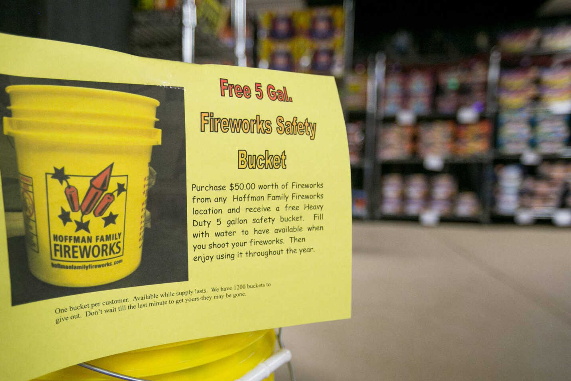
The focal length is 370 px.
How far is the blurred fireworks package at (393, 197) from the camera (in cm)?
349.2
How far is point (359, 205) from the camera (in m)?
3.436
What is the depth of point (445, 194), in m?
3.398
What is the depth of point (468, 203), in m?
3.336
